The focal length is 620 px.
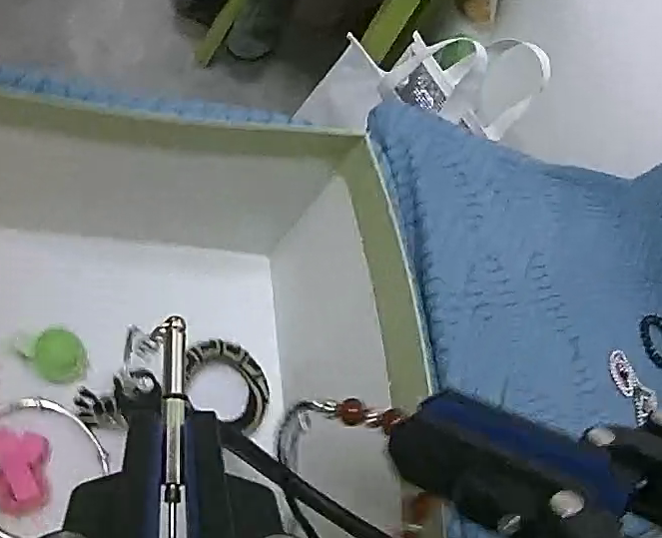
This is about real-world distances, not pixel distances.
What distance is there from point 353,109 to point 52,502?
0.61 m

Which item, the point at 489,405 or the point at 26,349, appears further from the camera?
the point at 26,349

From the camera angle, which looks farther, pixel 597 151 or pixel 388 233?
pixel 597 151

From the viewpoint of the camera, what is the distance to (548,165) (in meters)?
0.57

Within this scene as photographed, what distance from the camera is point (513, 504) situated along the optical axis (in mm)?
121

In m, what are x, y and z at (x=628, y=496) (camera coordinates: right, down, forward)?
(0.072, 0.050, 0.124)

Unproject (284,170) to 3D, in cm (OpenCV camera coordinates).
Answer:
(-1.9, -4.1, 25.5)

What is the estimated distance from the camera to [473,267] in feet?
1.39

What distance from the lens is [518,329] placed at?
0.42 metres

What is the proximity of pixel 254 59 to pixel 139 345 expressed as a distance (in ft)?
2.73

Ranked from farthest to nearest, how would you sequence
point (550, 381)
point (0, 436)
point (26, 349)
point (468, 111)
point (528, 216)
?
point (468, 111) → point (528, 216) → point (550, 381) → point (26, 349) → point (0, 436)

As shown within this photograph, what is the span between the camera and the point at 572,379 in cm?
43.6

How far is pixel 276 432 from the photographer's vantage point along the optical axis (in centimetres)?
28.7

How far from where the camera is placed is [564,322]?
0.46m

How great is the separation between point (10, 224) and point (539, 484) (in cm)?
25.0

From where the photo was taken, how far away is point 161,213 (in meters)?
0.27

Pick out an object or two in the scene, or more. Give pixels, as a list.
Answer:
- metal pin (171, 402)

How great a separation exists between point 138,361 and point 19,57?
760 mm
